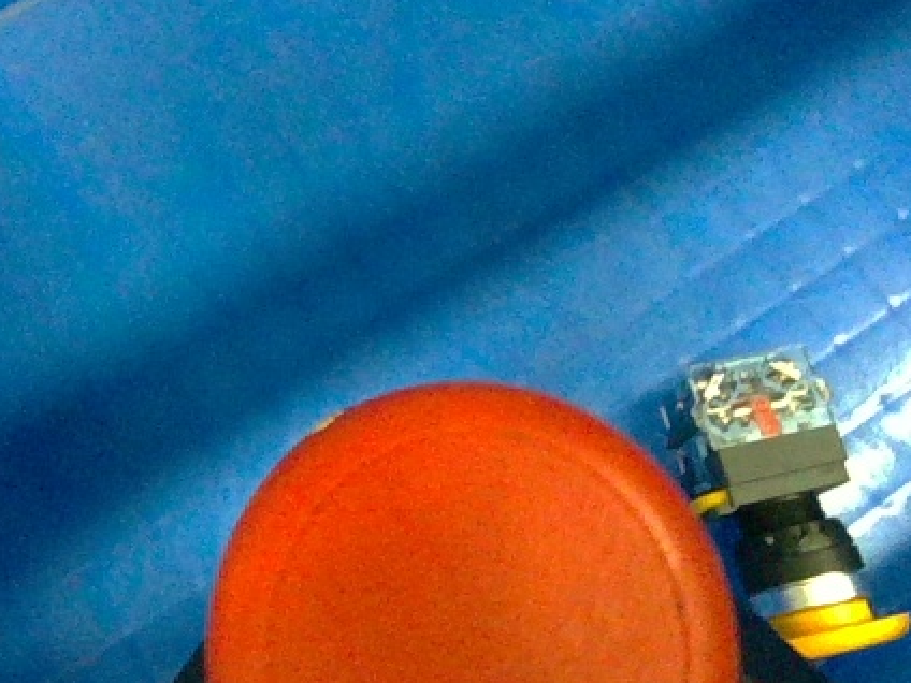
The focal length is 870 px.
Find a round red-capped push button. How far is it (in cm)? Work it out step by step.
Pixel: (471, 636)
Edge pixels: (211, 615), (733, 615)
Apparent span = 733 - 211 = 522 px
True span ≈ 3.9 cm
Distance = focal length · true span / apparent span = 870 · 3.9 / 522 = 6.5 cm
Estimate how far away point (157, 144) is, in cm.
27.3
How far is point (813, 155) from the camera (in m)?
0.28
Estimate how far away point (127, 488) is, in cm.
24.8
